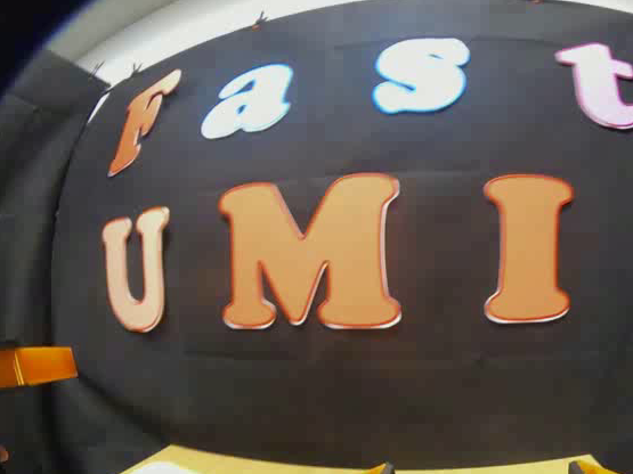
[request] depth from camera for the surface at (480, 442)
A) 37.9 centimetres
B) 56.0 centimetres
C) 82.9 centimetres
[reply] B)
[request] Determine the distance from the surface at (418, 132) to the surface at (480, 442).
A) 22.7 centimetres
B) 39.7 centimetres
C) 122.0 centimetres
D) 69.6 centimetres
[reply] D)
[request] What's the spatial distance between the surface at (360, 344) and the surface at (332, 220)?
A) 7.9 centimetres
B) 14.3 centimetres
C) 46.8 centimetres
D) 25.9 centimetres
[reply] D)
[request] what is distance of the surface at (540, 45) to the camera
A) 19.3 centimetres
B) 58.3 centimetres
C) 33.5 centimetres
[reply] B)
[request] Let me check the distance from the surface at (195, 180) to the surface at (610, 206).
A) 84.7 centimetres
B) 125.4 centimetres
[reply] A)
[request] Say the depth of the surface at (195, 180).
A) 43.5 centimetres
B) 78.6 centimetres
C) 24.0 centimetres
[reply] B)
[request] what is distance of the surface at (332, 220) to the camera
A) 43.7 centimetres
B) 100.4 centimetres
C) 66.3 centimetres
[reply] C)
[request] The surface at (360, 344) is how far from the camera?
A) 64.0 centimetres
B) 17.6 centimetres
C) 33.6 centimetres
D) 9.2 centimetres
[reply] A)
